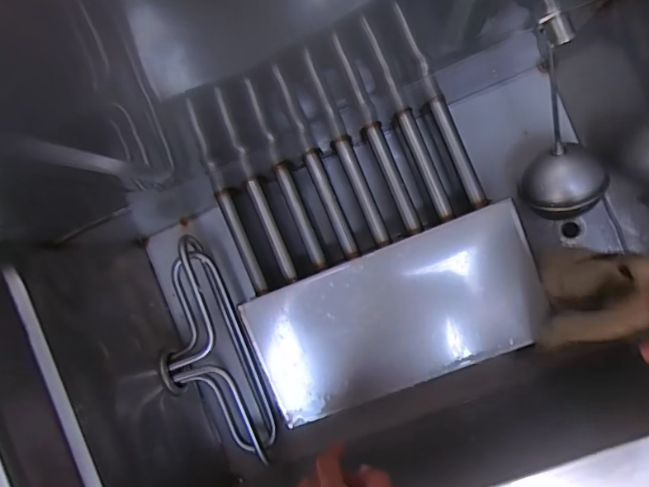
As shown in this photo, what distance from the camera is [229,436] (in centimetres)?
65.0

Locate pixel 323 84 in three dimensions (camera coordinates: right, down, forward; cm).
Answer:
(-0.1, -19.0, 56.9)

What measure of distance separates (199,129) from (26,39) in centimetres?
21.2

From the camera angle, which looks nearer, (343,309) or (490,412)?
(343,309)

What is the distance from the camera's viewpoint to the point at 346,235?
0.57 m

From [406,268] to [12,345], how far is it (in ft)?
1.30

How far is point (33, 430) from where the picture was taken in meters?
0.39

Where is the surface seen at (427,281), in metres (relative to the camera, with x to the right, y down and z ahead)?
(0.120, 0.044, 0.554)

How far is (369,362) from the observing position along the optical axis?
0.57m

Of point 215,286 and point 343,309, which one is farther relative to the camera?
point 215,286

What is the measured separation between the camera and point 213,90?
0.58m

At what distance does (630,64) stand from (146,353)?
0.64 metres

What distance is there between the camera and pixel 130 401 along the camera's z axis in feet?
1.85

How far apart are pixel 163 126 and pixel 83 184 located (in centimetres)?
12.6

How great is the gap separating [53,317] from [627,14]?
613 millimetres

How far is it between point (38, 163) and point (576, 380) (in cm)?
69.6

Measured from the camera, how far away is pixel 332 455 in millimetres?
456

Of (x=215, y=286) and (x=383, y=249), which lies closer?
(x=383, y=249)

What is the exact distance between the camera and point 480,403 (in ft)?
2.14

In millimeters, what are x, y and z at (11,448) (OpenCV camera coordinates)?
(-241, 158, 367)

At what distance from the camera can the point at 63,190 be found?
56.5 cm
